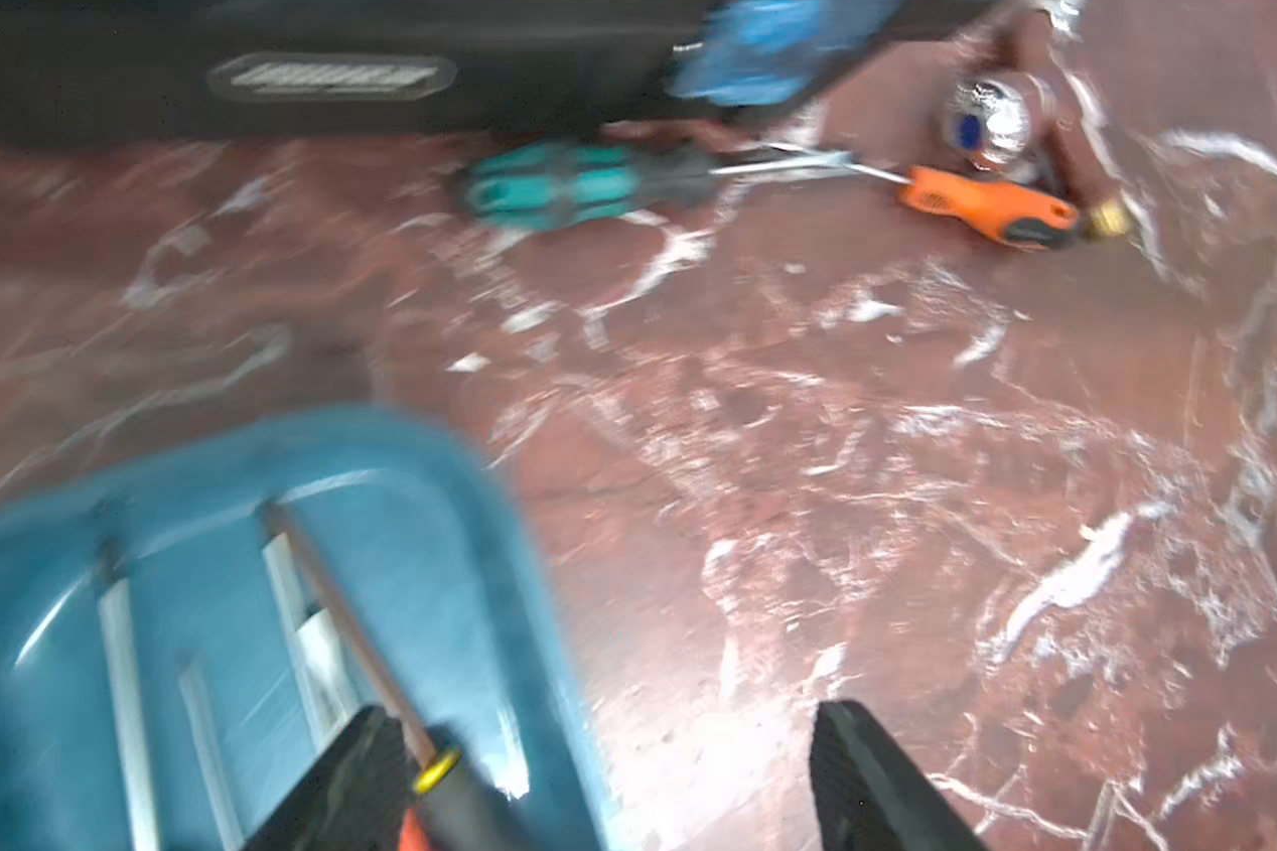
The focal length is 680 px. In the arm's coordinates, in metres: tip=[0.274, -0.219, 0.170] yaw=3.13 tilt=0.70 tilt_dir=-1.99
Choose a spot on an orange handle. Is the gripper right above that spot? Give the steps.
Orange handle: at (1015, 213)
Where the gripper would land: (472, 573)
Error right in the picture ≈ 0.235 m
Error up in the picture ≈ 0.138 m
Picture right, in the arm's axes = (cos(yaw), sin(yaw)) = (cos(3.13), sin(3.13)) = (-1.000, 0.012)
Picture up, in the arm's axes = (-sin(yaw), cos(yaw)) = (-0.012, -1.000)
Move = error right * picture right + error up * picture up = 0.235 * (-1.000, 0.012) + 0.138 * (-0.012, -1.000) = (-0.237, -0.135) m
Target = tip + move = (0.274, -0.219) + (-0.237, -0.135) = (0.037, -0.354) m
Distance to move = sqrt((-0.237)^2 + (-0.135)^2) = 0.273 m
Lined up (within 0.02 m)? 0.273 >= 0.02, so no
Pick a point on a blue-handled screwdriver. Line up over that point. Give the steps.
Blue-handled screwdriver: at (559, 183)
Where the gripper would land: (472, 573)
Error right in the picture ≈ 0.025 m
Error up in the picture ≈ 0.126 m
Picture right, in the arm's axes = (cos(yaw), sin(yaw)) = (cos(3.13), sin(3.13)) = (-1.000, 0.012)
Picture up, in the arm's axes = (-sin(yaw), cos(yaw)) = (-0.012, -1.000)
Move = error right * picture right + error up * picture up = 0.025 * (-1.000, 0.012) + 0.126 * (-0.012, -1.000) = (-0.027, -0.126) m
Target = tip + move = (0.274, -0.219) + (-0.027, -0.126) = (0.247, -0.345) m
Distance to move = sqrt((-0.027)^2 + (-0.126)^2) = 0.129 m
Lined up before moving (within 0.02 m)? 0.129 >= 0.02, so no
